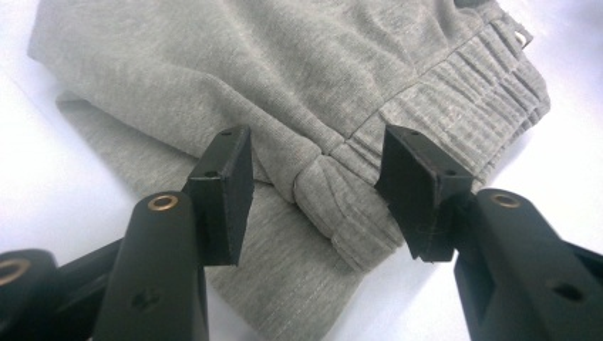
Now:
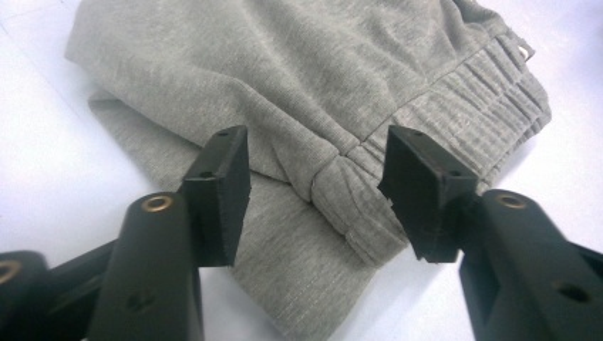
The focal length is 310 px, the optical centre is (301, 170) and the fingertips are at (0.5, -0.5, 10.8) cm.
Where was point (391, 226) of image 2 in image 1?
[377, 230]
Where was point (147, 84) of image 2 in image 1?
[113, 83]
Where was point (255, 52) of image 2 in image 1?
[231, 46]
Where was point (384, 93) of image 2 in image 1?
[369, 86]
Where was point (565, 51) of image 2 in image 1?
[565, 36]
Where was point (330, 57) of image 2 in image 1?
[311, 49]
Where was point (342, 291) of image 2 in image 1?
[327, 299]
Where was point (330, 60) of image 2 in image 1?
[311, 52]
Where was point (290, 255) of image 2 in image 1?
[272, 261]
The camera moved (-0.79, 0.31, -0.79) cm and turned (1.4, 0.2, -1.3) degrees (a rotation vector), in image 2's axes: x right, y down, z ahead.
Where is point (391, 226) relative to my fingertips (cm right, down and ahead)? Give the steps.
Match in image 1: (377, 230)
Lens distortion: small
With the camera's turn undone = (377, 230) rotated by (-1.4, -0.2, 1.3) degrees = (375, 240)
Disparity in x = 375 - 391 = -16 px
Pixels from centre = 375 - 301 = 74 px
Depth = (focal length * move right - pixels from centre * move ahead) / disparity = (310 * (-0.79) - 74 * (-0.79)) / (-16) = (-244.9 - (-58.46)) / (-16) = -186.44 / (-16) = 11.7 cm
Right of the camera = (x - centre x) * depth / focal length = (391 - 301) * 11.7 / 310 = 3.4 cm
Down from the camera = (y - centre y) * depth / focal length = (226 - 170) * 11.7 / 310 = 2.1 cm
Offset = (right, down, depth) - fingertips = (3.4, 2.1, 11.7) - (0.5, -0.5, 10.8) = (2.9, 2.6, 0.9) cm
Would the fingertips close on that exact spot? no
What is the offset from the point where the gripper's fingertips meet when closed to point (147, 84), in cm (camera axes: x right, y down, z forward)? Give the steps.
Match in image 1: (113, 83)
Lens distortion: small
With the camera's turn undone = (113, 83) rotated by (-1.4, -0.2, 1.3) degrees = (115, 87)
Disparity in x = 115 - 147 = -32 px
Pixels from centre = 115 - 301 = -186 px
Depth = (focal length * move right - pixels from centre * move ahead) / disparity = (310 * (-0.79) - (-186) * (-0.79)) / (-32) = (-244.9 - 146.94) / (-32) = -391.84 / (-32) = 12.2 cm
Right of the camera = (x - centre x) * depth / focal length = (147 - 301) * 12.2 / 310 = -6.1 cm
Down from the camera = (y - centre y) * depth / focal length = (84 - 170) * 12.2 / 310 = -3.4 cm
Offset = (right, down, depth) - fingertips = (-6.1, -3.4, 12.2) - (0.5, -0.5, 10.8) = (-6.6, -2.9, 1.4) cm
Would the fingertips close on that exact spot? no
